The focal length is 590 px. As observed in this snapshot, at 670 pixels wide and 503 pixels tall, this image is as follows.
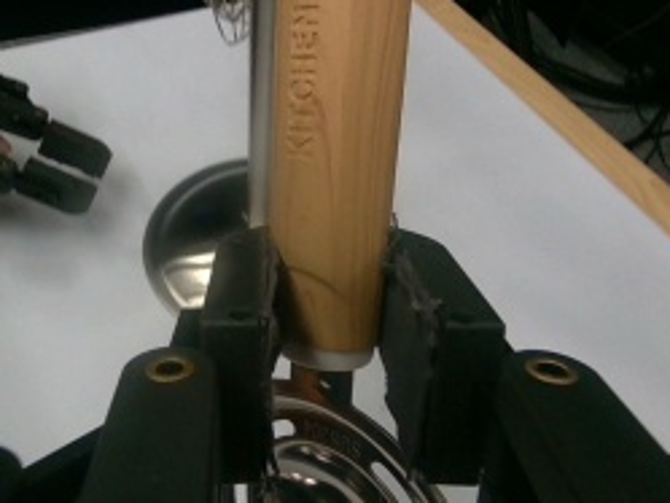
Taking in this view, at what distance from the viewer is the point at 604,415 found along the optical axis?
6.7 centimetres

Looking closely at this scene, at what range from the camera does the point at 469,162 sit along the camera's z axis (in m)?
0.43

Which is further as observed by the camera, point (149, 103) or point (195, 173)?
point (149, 103)

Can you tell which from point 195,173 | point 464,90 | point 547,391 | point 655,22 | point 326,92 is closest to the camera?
point 547,391

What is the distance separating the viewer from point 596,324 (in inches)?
14.17

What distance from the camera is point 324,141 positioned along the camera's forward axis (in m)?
0.09

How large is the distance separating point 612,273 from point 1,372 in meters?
0.36

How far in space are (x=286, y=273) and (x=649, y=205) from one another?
42.6cm

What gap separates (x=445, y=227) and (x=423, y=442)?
318mm

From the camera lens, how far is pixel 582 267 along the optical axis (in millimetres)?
386

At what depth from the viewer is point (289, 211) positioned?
9.6 centimetres

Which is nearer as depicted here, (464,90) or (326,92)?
(326,92)

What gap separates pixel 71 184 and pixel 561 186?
32.3cm

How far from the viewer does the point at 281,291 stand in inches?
4.01

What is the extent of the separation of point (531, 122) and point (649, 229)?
11.7 cm

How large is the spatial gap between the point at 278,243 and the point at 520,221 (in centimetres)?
33.0

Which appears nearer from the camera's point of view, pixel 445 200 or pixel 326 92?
pixel 326 92

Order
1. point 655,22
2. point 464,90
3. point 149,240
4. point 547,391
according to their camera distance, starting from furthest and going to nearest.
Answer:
point 655,22 > point 464,90 > point 149,240 > point 547,391

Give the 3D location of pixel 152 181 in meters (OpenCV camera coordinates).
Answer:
(-0.124, -0.048, 0.386)

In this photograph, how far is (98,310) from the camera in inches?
12.66

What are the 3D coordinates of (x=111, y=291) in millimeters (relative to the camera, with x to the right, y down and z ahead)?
(-131, 24, 330)

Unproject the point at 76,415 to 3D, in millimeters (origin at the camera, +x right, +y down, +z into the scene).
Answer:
(-131, 83, 283)

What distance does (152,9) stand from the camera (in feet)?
4.49
